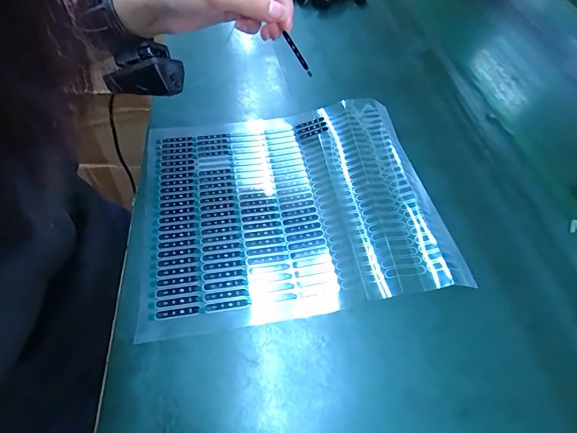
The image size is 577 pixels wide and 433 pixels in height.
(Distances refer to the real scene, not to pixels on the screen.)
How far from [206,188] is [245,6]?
6.47 inches

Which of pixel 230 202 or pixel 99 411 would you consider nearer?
pixel 99 411

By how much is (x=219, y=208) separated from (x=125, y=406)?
172 millimetres

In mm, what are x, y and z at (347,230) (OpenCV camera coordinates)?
(52, 12, 325)

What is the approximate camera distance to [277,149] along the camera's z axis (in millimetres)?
397

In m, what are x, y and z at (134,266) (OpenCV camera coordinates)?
(-0.126, 0.041, 0.306)

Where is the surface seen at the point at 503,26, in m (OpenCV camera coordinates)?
(0.382, -0.337, 0.664)

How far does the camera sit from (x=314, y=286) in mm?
297

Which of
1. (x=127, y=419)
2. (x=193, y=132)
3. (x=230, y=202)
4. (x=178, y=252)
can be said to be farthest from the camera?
(x=193, y=132)

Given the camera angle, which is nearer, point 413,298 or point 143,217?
point 413,298

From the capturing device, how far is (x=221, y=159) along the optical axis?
0.392 meters

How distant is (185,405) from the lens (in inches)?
9.74

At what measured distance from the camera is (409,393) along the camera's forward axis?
26.0cm

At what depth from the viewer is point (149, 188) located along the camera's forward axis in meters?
0.360

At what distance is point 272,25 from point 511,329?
0.985 feet

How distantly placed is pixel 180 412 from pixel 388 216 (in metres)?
0.221

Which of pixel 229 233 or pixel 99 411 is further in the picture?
pixel 229 233

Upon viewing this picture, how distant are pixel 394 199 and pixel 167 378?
0.774ft

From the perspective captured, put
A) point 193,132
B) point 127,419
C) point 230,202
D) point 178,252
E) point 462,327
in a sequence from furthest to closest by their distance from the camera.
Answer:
point 193,132
point 230,202
point 178,252
point 462,327
point 127,419

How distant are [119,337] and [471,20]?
81.3cm

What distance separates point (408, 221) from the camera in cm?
32.5

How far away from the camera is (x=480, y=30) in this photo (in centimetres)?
70.9

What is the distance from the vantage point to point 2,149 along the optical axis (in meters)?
0.364
